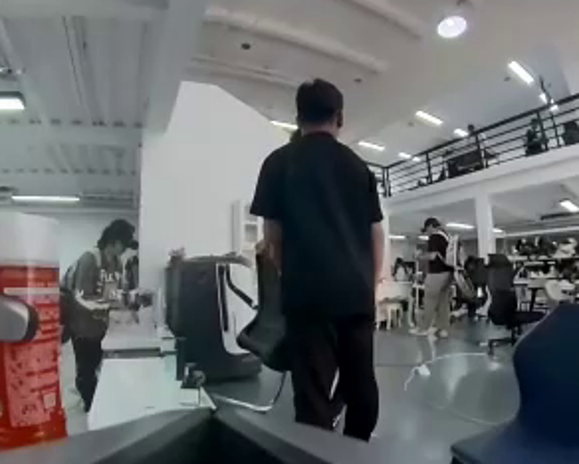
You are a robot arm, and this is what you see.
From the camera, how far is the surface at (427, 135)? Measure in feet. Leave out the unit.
28.4

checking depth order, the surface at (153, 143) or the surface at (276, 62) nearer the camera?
surface at (153, 143)

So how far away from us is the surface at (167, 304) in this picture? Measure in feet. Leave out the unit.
8.1

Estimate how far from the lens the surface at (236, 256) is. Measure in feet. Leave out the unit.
8.2

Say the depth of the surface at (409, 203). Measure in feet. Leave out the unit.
21.0

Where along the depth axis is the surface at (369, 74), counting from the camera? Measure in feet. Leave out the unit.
23.8

